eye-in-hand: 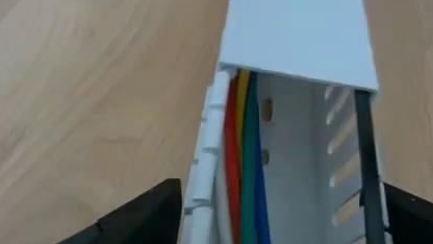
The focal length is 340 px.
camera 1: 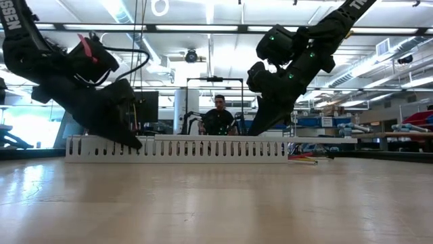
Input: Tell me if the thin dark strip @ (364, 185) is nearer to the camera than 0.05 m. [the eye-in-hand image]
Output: No
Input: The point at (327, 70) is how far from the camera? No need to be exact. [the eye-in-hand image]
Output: Approximately 0.09 m
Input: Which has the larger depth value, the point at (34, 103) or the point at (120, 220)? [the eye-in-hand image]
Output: The point at (34, 103)
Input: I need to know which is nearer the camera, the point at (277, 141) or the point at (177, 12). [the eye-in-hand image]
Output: The point at (277, 141)
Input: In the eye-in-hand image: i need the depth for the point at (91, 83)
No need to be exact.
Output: Approximately 0.15 m
